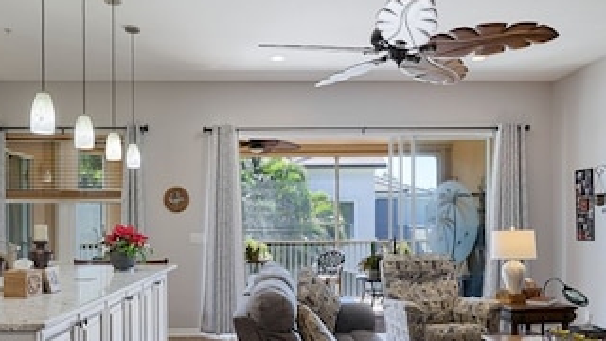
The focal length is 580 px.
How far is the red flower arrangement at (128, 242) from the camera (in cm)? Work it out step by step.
Endpoints: (103, 241), (148, 241)
True span ≈ 34.9 cm
Apparent span = 148 − 103 = 45 px
Depth = focal length × true span / apparent span = 580 × 34.9 / 45 = 449.8 cm
